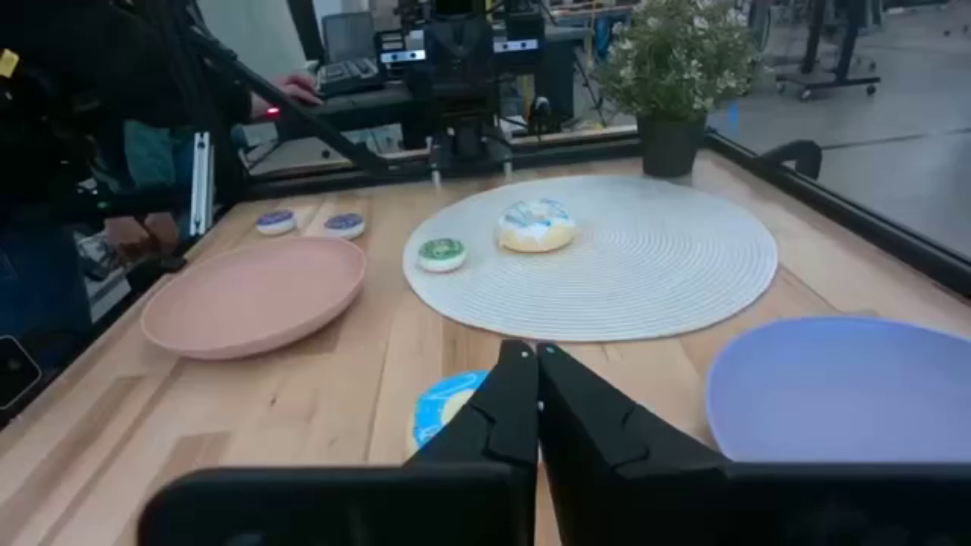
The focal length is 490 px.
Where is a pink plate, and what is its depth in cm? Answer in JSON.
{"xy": [261, 294], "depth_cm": 48.1}
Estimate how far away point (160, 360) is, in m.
0.408
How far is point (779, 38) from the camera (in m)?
3.603
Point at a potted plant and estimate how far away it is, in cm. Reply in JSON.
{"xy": [675, 69], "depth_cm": 56.6}
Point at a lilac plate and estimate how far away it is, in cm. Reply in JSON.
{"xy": [841, 389], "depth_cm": 29.9}
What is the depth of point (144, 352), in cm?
41.9
